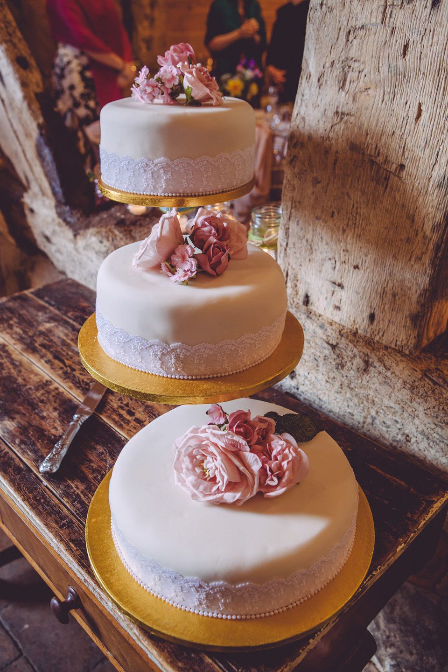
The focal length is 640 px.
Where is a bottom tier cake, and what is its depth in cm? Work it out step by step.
Location: (241, 529)
Edges: (108, 497), (354, 521)
Apparent size = sqrt((354 - 108)**2 + (521 - 497)**2) = 247 px
Actual size ~ 30.7 cm
Distance = focal length * actual size / apparent size = 640 * 30.7 / 247 = 79.5 cm
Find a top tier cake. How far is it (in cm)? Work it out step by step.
Location: (177, 133)
Edges: (101, 136), (255, 131)
Apparent size = sqrt((255 - 101)**2 + (136 - 131)**2) = 154 px
Actual size ~ 19.9 cm
Distance = focal length * actual size / apparent size = 640 * 19.9 / 154 = 82.7 cm
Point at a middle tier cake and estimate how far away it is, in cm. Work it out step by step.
Location: (191, 308)
Edges: (96, 311), (287, 302)
Apparent size = sqrt((287 - 96)**2 + (311 - 302)**2) = 191 px
Actual size ~ 24.2 cm
Distance = focal length * actual size / apparent size = 640 * 24.2 / 191 = 81.1 cm
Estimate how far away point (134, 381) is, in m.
0.814
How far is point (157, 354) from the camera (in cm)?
81.1
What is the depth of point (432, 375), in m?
0.996
